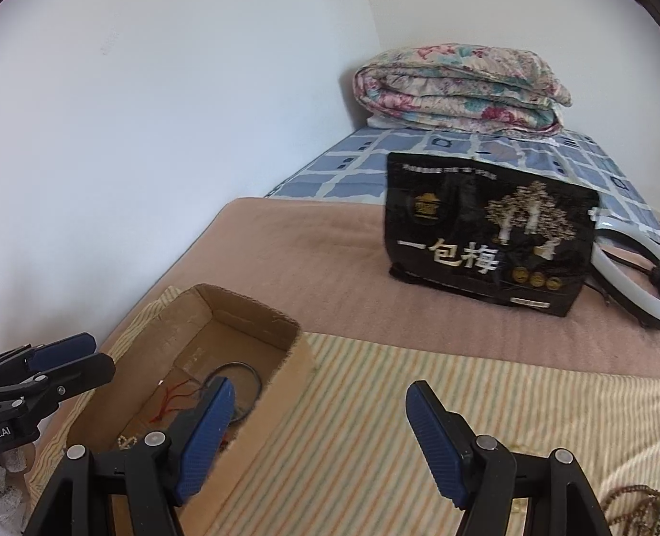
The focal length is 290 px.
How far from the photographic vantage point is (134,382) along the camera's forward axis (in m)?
0.260

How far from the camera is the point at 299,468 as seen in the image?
0.664 feet

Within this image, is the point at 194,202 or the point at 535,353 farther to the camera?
the point at 194,202

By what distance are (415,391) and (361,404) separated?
0.525 feet

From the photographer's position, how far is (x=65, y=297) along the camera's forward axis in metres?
0.323

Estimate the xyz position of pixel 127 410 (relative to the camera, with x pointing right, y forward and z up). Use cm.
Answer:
(-23.2, 24.8, -15.7)

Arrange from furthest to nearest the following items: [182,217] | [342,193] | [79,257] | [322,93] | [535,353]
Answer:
[322,93], [342,193], [182,217], [79,257], [535,353]

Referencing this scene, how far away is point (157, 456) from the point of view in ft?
0.184

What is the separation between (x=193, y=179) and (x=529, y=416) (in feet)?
2.076

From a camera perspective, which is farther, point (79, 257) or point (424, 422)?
point (79, 257)

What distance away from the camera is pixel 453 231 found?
290mm

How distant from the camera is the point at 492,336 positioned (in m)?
0.267

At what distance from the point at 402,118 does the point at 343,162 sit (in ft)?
1.144

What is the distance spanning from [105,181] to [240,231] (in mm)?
269

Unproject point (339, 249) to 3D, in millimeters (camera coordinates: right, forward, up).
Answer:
(14, 430, 27)

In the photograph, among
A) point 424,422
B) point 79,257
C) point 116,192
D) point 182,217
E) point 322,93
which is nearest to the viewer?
point 424,422

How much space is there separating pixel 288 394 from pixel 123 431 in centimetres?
21.7

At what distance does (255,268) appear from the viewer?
1.413 feet

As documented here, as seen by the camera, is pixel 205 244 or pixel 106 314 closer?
pixel 106 314

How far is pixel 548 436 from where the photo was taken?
0.169 metres

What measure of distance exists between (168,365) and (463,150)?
0.820m

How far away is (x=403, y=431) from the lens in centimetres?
21.3

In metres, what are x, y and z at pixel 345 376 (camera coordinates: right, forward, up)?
(0.015, 0.267, -0.103)
